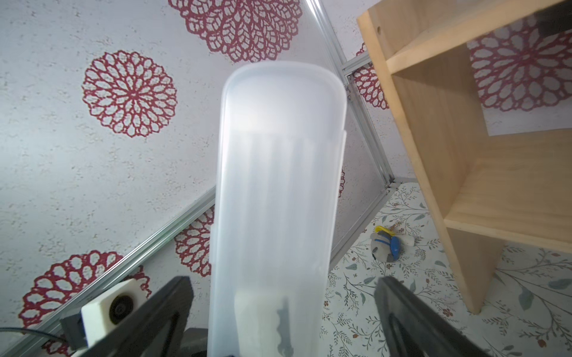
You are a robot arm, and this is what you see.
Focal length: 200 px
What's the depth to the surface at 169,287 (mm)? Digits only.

85

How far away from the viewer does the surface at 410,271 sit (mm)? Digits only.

464

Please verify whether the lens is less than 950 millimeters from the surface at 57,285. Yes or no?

yes

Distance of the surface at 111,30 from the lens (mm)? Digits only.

414

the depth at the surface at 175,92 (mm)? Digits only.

473

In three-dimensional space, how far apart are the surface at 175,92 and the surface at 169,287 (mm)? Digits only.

493

